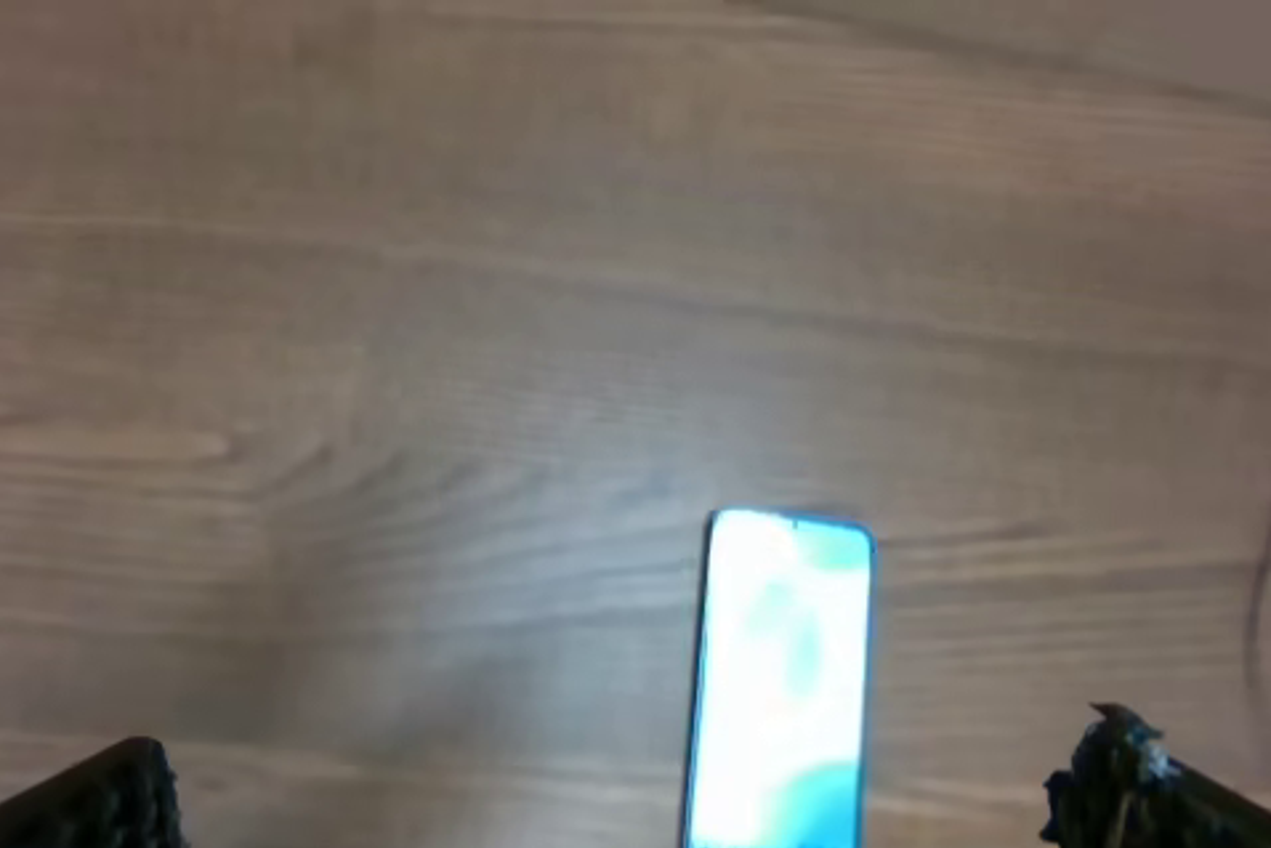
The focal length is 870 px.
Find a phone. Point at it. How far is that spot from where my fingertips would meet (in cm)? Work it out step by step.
Where the fingertips would meet: at (589, 786), depth ≈ 9.5 cm
Phone: at (788, 580), depth ≈ 37.4 cm
Forward = object depth - fingertip depth = 37.4 - 9.5 = 27.9 cm
Right of the fingertips ≈ 8.3 cm
Down from the fingertips ≈ 0.9 cm
Distance = sqrt(forward^2 + right^2 + down^2) = sqrt(27.9^2 + 8.3^2 + 0.9^2) = 29.1 cm
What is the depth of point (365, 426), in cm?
36.6
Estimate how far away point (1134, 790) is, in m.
0.08
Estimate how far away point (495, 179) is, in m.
0.40
